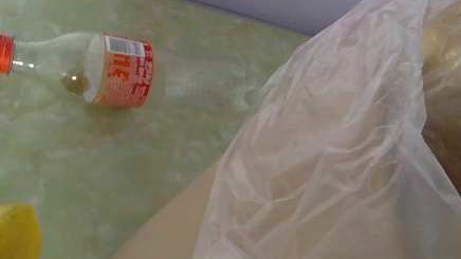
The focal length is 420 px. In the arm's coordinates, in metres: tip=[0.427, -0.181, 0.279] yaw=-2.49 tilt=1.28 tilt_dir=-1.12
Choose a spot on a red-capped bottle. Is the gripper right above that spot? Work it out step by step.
Red-capped bottle: at (89, 69)
Spot straight below the gripper: below the picture
Offset right in the picture ≈ -0.015 m
Offset up in the picture ≈ 0.191 m
Picture right, in the arm's axes = (cos(yaw), sin(yaw)) = (cos(-2.49), sin(-2.49)) = (-0.795, -0.606)
Picture up, in the arm's axes = (-sin(yaw), cos(yaw)) = (0.606, -0.795)
Move = offset right · picture right + offset up · picture up = -0.015 · (-0.795, -0.606) + 0.191 · (0.606, -0.795) = (0.128, -0.143) m
New position = tip + move = (0.427, -0.181) + (0.128, -0.143) = (0.555, -0.324) m
Length of the move = √(0.128² + (-0.143)²) = 0.192 m
Lined up (within 0.02 m)? 0.192 ≥ 0.02, so no
